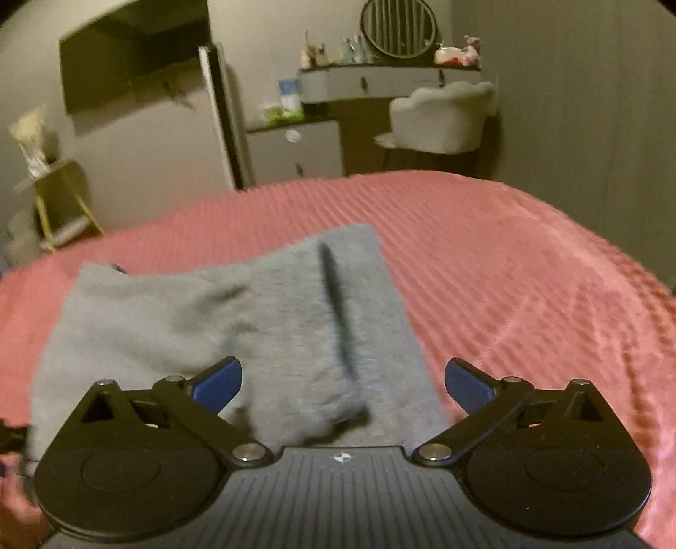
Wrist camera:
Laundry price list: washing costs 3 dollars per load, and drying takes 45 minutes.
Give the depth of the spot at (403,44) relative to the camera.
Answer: 132.1cm
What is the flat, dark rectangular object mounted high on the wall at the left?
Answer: It is a television.
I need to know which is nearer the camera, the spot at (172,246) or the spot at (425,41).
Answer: the spot at (172,246)
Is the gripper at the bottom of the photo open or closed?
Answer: The gripper is open.
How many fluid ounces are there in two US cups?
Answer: There are 16 US fluid ounces in two US cups.
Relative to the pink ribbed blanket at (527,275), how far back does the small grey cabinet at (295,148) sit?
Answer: 101.8cm
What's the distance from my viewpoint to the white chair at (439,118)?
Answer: 106.9cm
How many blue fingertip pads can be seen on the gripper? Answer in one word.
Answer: Two
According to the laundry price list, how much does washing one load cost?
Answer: Washing one load costs 3 dollars.
